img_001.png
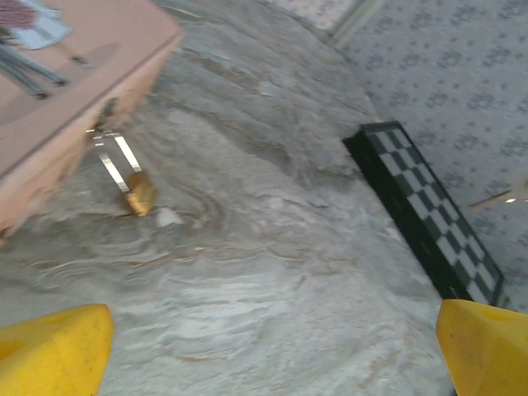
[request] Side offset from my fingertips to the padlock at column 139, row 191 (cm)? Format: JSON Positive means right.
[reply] {"right_cm": -10.1}
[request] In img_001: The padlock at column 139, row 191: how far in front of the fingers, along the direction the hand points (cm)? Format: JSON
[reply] {"estimate_cm": 15.4}
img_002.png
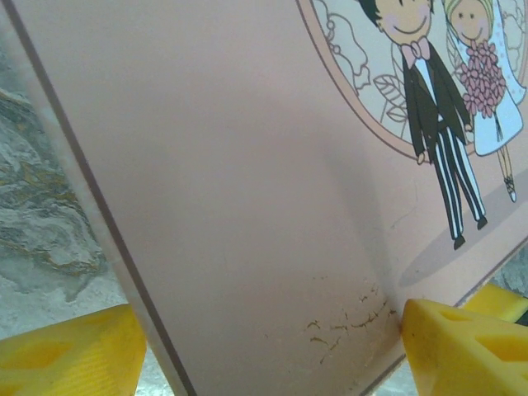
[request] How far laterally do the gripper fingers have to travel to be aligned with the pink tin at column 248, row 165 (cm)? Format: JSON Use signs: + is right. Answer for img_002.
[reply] {"right_cm": -0.6}
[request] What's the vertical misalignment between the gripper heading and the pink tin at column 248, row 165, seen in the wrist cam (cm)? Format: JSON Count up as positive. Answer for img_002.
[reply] {"up_cm": 4.6}
